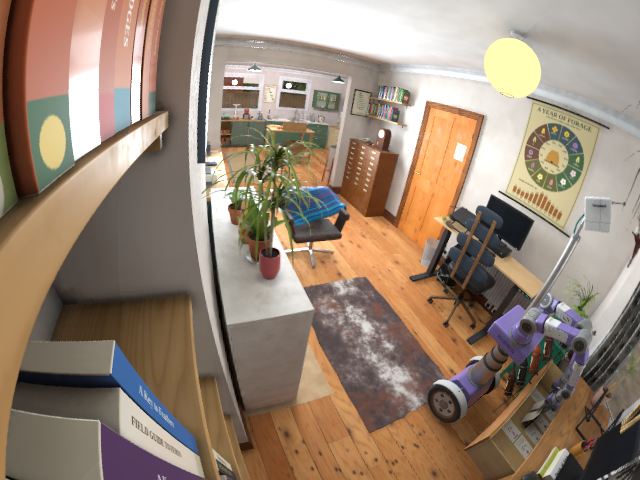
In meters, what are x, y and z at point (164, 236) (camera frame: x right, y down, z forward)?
(-0.262, -0.006, 0.380)

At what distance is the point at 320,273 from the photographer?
283.2 centimetres

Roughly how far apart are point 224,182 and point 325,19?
74.83 inches

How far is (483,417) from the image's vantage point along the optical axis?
145.4 cm

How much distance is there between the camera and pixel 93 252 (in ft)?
1.080

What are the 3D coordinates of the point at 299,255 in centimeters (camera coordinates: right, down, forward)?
(-24.5, 18.5, 306.2)

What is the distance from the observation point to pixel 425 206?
3478 mm

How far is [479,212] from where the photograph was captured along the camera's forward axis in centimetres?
190.3

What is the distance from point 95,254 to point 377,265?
3011mm

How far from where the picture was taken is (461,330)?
7.575 ft

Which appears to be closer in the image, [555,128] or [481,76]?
[555,128]

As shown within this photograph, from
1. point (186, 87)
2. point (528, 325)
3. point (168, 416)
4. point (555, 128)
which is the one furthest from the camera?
point (555, 128)

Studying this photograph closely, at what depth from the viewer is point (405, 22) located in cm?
148.2

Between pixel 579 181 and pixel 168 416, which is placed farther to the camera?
pixel 579 181

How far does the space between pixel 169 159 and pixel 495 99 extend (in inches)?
127.12

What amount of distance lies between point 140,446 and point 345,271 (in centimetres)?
287.0

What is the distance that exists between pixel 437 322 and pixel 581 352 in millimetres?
1789

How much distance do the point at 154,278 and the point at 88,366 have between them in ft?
1.176

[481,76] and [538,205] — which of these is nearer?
[538,205]

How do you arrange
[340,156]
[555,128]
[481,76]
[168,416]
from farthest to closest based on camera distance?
[340,156] → [481,76] → [555,128] → [168,416]

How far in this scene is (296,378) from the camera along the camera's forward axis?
54.16 inches

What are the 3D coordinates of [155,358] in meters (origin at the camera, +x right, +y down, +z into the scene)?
(-0.264, 0.190, 0.324)

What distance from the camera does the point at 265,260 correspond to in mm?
1102
